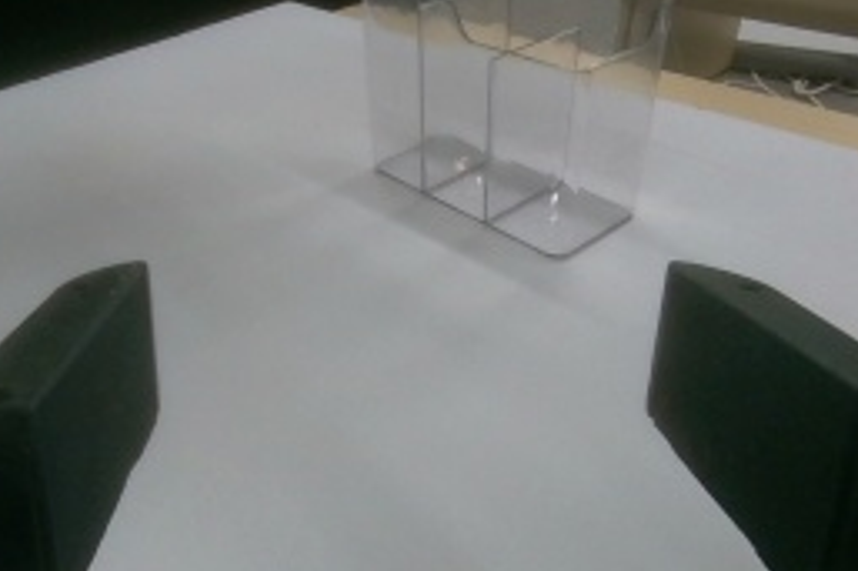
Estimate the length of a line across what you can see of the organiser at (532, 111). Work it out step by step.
Real span ≈ 13.3 cm
Edge pixels: (368, 81), (650, 130)
Span in pixels = sqrt((650 - 368)^2 + (130 - 81)^2) = 286 px
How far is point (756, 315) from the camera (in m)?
0.081
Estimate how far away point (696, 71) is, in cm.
196.1
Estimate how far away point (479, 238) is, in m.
0.333
